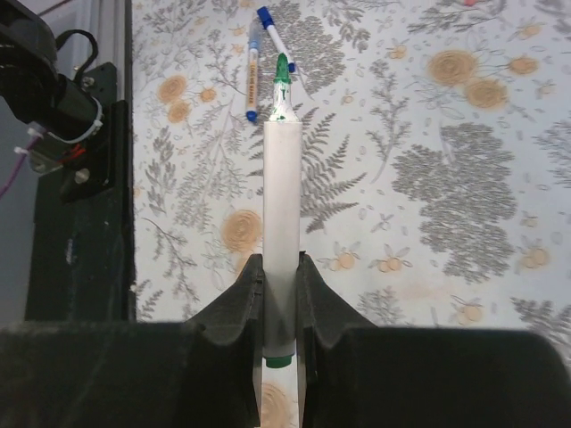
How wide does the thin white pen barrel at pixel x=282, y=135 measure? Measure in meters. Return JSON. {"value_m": 0.012}
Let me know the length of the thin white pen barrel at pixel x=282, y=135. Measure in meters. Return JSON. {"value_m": 0.079}
